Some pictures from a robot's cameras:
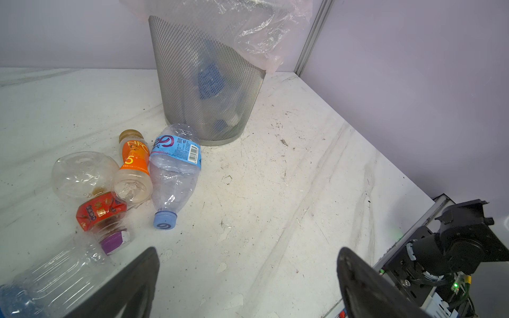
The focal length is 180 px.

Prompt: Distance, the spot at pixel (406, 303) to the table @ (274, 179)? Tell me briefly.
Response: Estimated: 359 mm.

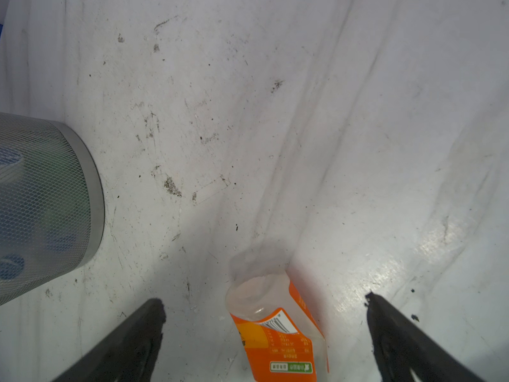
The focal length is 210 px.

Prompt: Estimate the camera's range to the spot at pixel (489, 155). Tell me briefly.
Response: Roughly 136 mm.

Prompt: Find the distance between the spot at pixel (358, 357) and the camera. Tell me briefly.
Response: Close to 191 mm.

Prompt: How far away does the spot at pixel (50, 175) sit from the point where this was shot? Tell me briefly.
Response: Looks like 253 mm.

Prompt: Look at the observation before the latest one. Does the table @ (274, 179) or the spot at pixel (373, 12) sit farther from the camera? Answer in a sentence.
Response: The spot at pixel (373, 12) sits farther back.

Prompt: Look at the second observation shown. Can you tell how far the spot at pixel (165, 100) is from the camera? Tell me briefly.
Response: Approximately 238 mm.

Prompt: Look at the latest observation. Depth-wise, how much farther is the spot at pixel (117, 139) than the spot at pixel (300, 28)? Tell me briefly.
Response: Close to 104 mm.

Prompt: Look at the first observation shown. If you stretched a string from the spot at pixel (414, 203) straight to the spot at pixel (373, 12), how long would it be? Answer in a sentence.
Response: It's about 603 mm.

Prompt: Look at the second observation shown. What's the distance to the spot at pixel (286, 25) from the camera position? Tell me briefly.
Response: Looks like 176 mm.

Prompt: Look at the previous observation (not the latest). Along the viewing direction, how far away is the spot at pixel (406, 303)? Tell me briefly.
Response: Roughly 61 mm from the viewpoint.

